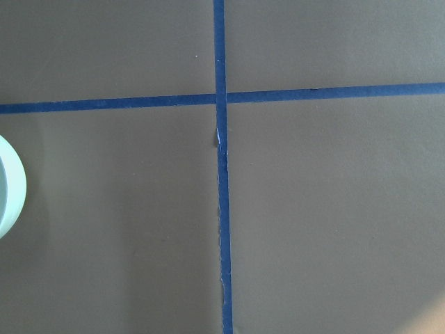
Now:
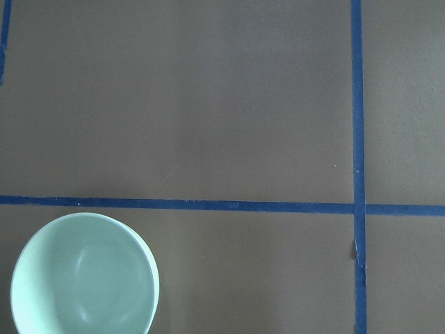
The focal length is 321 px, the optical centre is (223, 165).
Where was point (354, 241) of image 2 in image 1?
[216, 130]
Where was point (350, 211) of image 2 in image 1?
[212, 101]
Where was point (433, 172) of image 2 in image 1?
[290, 57]
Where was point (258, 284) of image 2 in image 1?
[129, 177]
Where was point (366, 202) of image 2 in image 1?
[227, 91]
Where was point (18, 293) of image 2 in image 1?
out of view
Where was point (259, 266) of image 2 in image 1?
[129, 161]
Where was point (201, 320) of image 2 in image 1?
[79, 215]
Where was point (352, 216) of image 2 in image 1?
[214, 105]
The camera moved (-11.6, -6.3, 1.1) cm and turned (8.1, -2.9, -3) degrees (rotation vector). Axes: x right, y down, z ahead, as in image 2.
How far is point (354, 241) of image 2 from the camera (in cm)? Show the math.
Same point in image 1: (216, 130)
Lens distortion: small
Without the rotation = (216, 130) rotated by (-8.1, 2.9, 3) degrees = (233, 176)
Shift in x = 233 - 354 = -121 px
Pixels from centre = 233 - 223 = 10 px
Depth = (focal length * move right - pixels from centre * move ahead) / shift = (321 * (-11.6) - 10 * 1.1) / (-121) = (-3723.6 - 11) / (-121) = -3734.6 / (-121) = 30.9 cm
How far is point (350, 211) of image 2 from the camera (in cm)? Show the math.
Same point in image 1: (212, 101)
Lens distortion: small
Without the rotation = (212, 101) rotated by (-8.1, 2.9, 3) degrees = (230, 147)
Shift in x = 230 - 350 = -120 px
Pixels from centre = 230 - 223 = 7 px
Depth = (focal length * move right - pixels from centre * move ahead) / shift = (321 * (-11.6) - 7 * 1.1) / (-120) = (-3723.6 - 7.7) / (-120) = -3731.3 / (-120) = 31.1 cm
